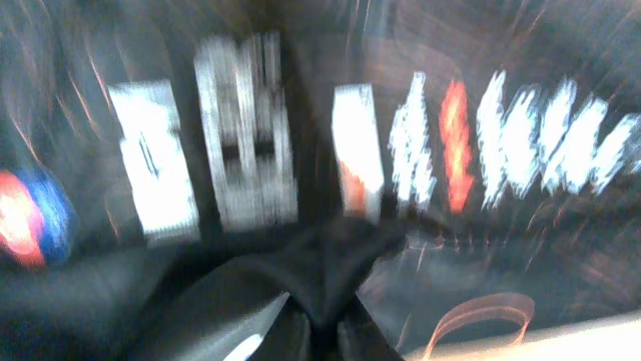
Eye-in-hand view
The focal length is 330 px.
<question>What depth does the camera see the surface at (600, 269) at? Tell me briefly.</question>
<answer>It's 27.9 cm away.</answer>
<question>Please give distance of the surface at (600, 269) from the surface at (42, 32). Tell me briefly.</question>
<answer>It comes to 43.7 cm.</answer>
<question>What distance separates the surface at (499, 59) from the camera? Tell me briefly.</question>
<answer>About 25.0 cm from the camera.</answer>
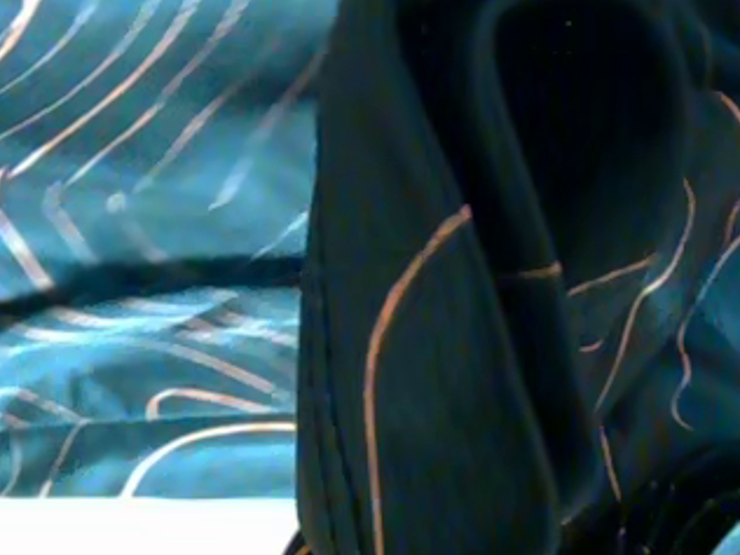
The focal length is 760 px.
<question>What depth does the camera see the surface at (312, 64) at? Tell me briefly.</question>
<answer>It's 14.3 cm away.</answer>
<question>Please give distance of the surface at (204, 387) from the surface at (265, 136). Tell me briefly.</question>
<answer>It comes to 7.2 cm.</answer>
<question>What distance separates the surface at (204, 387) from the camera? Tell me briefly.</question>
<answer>About 19.3 cm from the camera.</answer>
